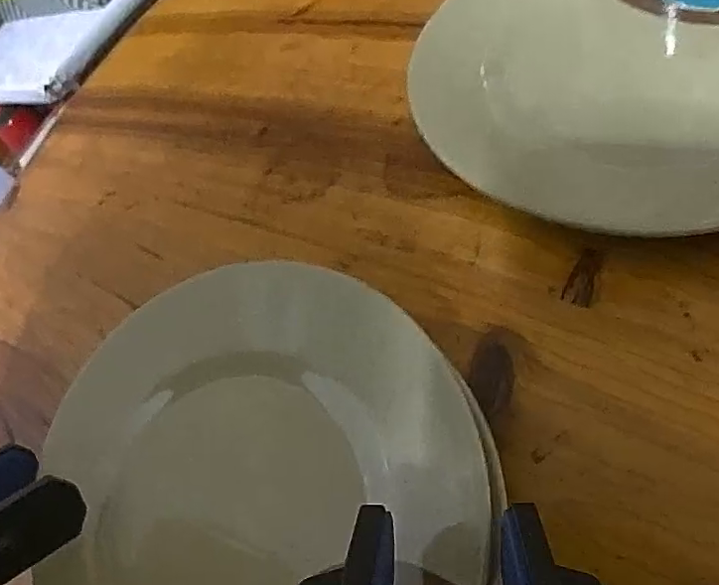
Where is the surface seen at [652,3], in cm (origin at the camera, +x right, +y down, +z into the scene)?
(10.4, -11.2, 19.1)

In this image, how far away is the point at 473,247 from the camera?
0.596 ft

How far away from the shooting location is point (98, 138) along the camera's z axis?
1.022 feet

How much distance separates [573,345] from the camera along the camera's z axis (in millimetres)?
155

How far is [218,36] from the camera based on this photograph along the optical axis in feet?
1.012

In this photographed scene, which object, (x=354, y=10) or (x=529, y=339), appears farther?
(x=354, y=10)

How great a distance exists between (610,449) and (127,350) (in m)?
0.146

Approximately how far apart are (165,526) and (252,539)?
0.032 metres

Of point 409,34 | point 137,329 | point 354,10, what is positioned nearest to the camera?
point 137,329

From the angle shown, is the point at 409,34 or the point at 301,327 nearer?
the point at 301,327

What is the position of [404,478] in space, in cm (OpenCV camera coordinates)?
(1.0, 4.2, 13.5)

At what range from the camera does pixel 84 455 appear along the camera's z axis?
179mm

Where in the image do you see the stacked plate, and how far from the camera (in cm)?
(252,447), 16.2 cm

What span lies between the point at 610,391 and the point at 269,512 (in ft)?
0.311

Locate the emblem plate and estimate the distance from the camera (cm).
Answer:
(630, 99), 17.8 cm

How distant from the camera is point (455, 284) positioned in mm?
178

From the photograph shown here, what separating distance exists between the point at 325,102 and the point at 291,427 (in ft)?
0.461

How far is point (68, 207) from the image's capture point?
29.2cm

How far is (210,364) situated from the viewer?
0.176 metres
